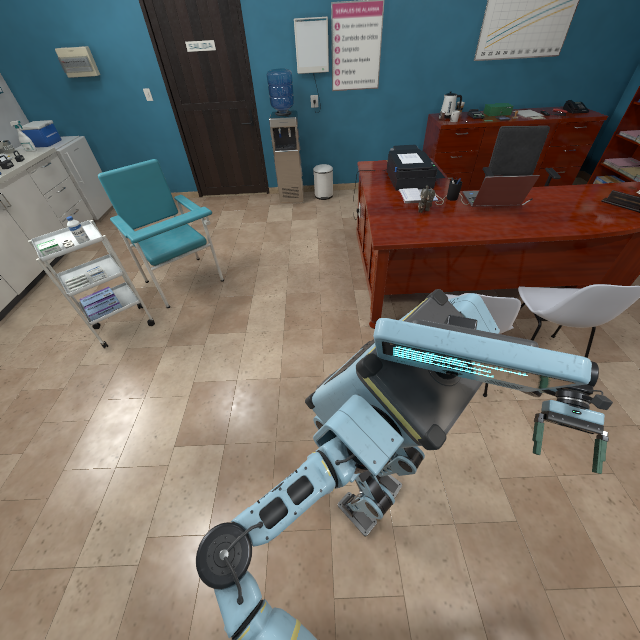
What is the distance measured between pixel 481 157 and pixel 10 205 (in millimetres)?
4781

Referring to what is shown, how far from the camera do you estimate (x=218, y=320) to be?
2.693 metres

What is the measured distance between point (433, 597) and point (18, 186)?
14.293 ft

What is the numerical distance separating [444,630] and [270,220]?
3761mm

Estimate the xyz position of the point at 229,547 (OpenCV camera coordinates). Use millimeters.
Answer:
(-158, 397, 561)

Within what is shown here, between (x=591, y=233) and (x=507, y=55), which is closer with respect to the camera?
(x=591, y=233)

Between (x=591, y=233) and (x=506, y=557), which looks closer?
(x=506, y=557)

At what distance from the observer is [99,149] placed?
13.225ft

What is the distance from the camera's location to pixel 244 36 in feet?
10.903

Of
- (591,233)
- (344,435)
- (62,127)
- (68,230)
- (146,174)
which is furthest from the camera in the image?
(62,127)

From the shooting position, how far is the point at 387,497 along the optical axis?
124.5 cm

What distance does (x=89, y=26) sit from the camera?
3.243 metres

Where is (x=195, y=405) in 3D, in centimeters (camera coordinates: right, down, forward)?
(-82.1, 56.4, 212.2)

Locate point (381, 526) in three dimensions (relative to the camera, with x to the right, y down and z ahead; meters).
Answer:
(0.304, 1.020, 1.590)

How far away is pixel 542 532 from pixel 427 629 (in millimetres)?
710

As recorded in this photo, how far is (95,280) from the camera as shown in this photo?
223.4cm

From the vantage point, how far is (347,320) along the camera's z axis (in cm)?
262.9

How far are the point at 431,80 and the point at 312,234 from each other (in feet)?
7.206

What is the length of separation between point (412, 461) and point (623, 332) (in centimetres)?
223.4

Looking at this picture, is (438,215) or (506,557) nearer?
(506,557)

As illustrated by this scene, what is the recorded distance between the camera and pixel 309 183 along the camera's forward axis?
439.9 centimetres

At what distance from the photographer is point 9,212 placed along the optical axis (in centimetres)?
285.9

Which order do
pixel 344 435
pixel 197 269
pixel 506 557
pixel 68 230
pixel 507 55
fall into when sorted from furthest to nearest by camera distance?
pixel 507 55
pixel 197 269
pixel 68 230
pixel 506 557
pixel 344 435
